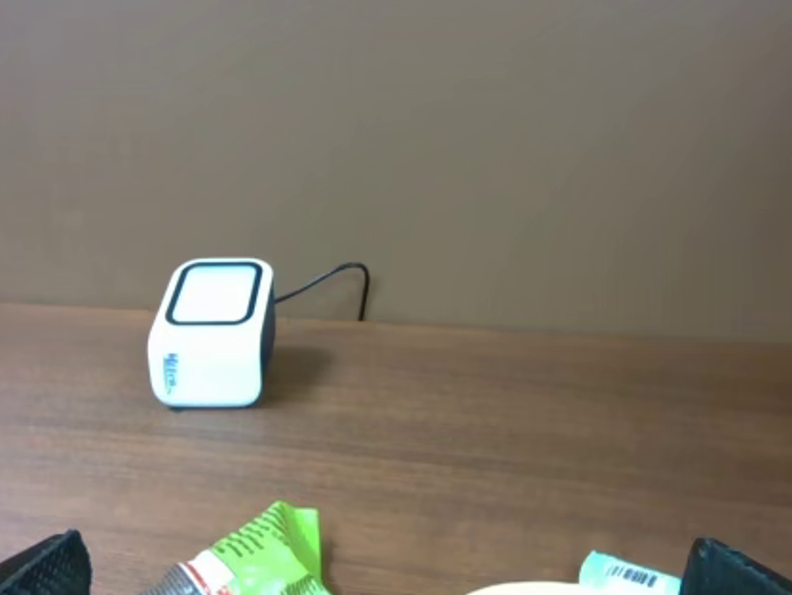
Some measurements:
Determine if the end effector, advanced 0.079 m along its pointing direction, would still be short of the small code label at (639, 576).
yep

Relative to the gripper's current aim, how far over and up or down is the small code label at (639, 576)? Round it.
0.12 m to the right / 0.15 m down

